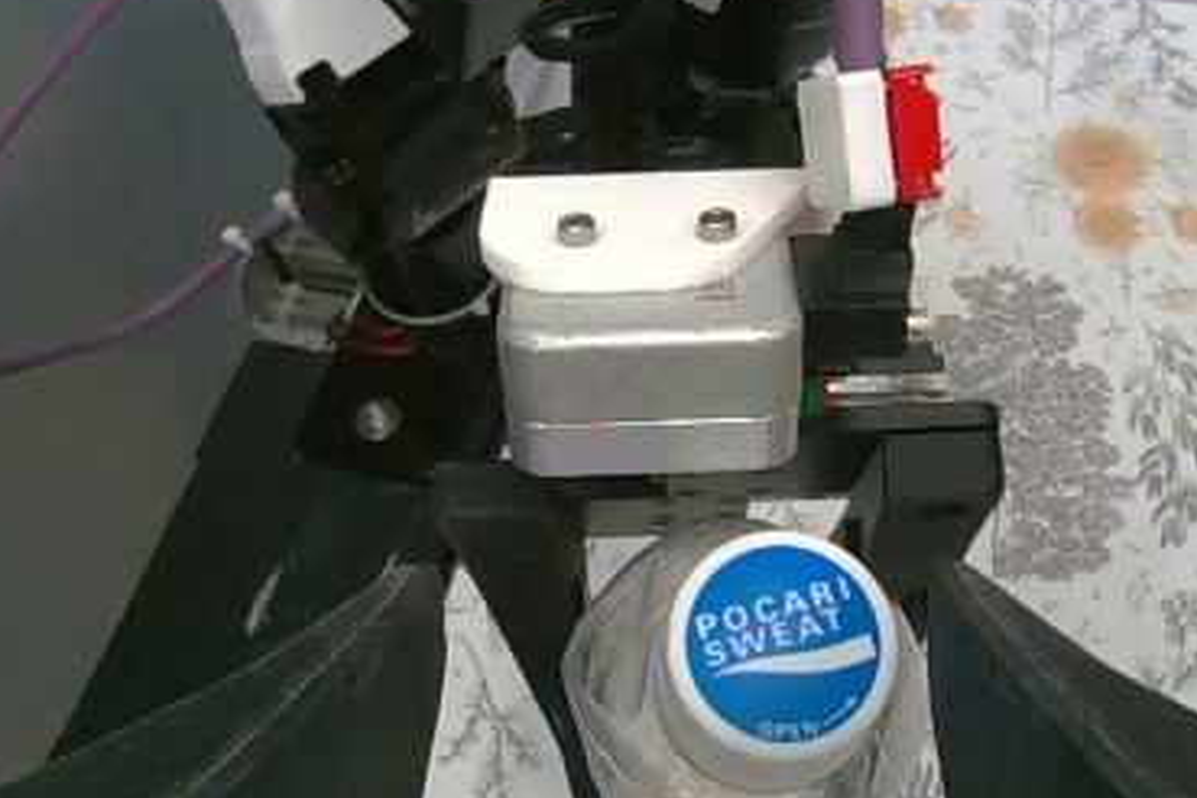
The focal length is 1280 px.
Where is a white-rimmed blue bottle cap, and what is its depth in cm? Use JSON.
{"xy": [776, 686], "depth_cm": 15.0}
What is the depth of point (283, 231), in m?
0.610
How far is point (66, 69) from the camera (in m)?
0.691
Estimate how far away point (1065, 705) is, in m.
0.100
